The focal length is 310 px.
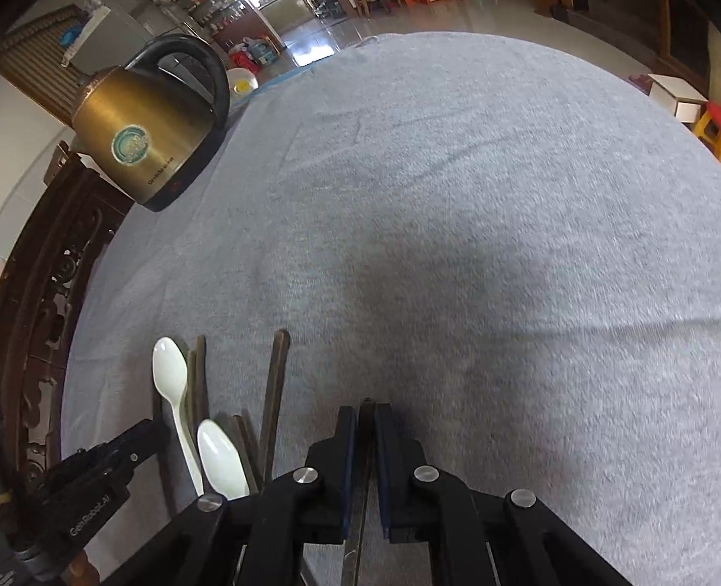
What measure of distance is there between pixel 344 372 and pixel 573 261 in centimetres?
9.2

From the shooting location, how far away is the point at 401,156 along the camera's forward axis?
0.15m

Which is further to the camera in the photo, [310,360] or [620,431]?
[310,360]

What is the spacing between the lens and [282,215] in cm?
16.7

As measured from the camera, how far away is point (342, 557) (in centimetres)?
7.9

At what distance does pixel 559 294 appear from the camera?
0.289 ft

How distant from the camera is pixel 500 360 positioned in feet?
0.29

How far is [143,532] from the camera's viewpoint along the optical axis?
121 millimetres

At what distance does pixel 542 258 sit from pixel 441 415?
0.06 meters

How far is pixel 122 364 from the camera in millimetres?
200

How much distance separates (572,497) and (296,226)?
0.16 meters

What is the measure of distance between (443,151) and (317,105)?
5.45 inches

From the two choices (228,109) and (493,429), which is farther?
(228,109)

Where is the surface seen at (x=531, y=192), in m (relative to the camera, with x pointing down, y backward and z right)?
(-0.043, -0.108, 0.068)

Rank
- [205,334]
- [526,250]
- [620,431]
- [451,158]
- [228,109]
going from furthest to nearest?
[228,109] > [205,334] > [451,158] > [526,250] > [620,431]

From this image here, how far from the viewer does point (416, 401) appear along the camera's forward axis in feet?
0.31

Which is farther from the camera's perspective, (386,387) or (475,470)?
(386,387)

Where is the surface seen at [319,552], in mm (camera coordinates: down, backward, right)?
(92, -83, -15)

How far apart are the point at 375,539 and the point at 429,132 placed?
0.18m

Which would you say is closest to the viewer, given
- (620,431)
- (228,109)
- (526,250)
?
(620,431)

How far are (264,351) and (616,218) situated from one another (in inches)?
6.21

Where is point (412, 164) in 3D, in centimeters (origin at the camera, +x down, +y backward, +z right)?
(-6.3, -14.1, 2.5)

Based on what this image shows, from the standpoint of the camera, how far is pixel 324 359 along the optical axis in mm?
116
